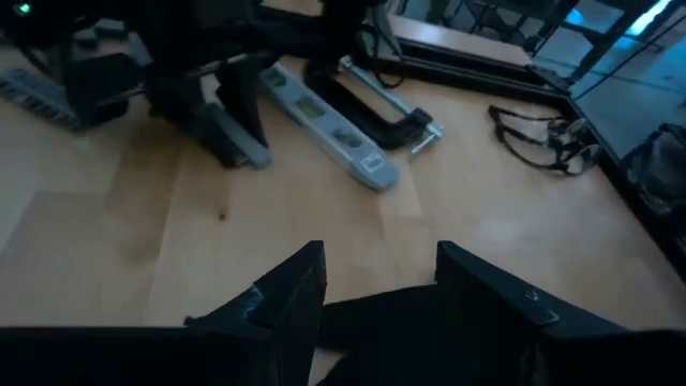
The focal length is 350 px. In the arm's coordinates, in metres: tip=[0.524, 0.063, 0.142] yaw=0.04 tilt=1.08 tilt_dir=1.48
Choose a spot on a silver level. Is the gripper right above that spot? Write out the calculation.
Silver level: pixel (348, 146)
Spot straight below the gripper: (305, 375)
Gap right in the picture: about 0.024 m
Gap up in the picture: about 0.203 m
Picture right, in the arm's axes = (cos(yaw), sin(yaw)) = (cos(0.04), sin(0.04)) = (0.999, 0.040)
Picture up, in the arm's axes = (-sin(yaw), cos(yaw)) = (-0.040, 0.999)
Move = gap right * picture right + gap up * picture up = 0.024 * (0.999, 0.040) + 0.203 * (-0.040, 0.999) = (0.016, 0.204) m
Target = tip + move = (0.524, 0.063) + (0.016, 0.204) = (0.540, 0.267) m
Length of the move = sqrt(0.016^2 + 0.204^2) = 0.205 m
Lined up (within 0.02 m)? 0.205 >= 0.02, so no
